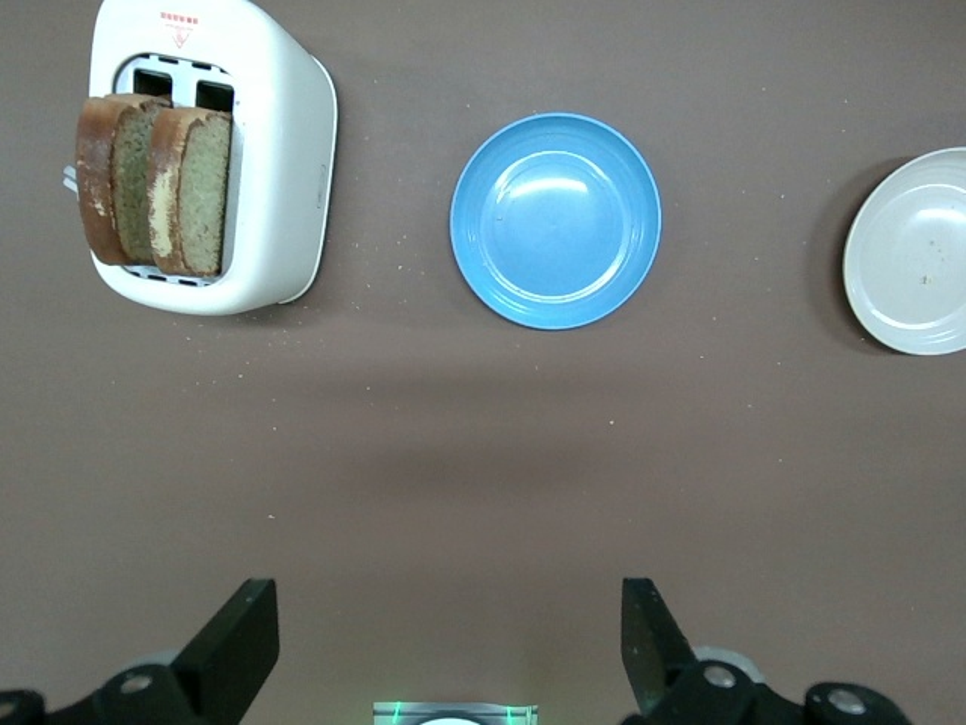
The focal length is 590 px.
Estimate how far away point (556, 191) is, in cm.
55.9
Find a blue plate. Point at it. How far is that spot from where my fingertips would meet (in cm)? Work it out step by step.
Where the fingertips would meet: pixel (451, 590), depth ≈ 16.4 cm
Blue plate: pixel (554, 215), depth ≈ 56.5 cm
Ahead = object depth - fingertip depth = 56.5 - 16.4 = 40.1 cm
Right of the fingertips ≈ 7.4 cm
Down from the fingertips ≈ -21.1 cm
Straight-line distance = √(ahead² + right² + down²) = √(40.1² + 7.4² + (-21.1)²) = 45.9 cm
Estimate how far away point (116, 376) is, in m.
0.59
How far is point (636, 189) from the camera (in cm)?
55.2
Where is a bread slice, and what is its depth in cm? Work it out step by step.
Location: (192, 136)
Edge pixels: (180, 274), (193, 107)
Size in the image = √((193 - 180)² + (274 - 107)²) = 168 px
Real size ≈ 10.1 cm
Depth = focal length × real size / size in the image = 590 × 10.1 / 168 = 35.5 cm
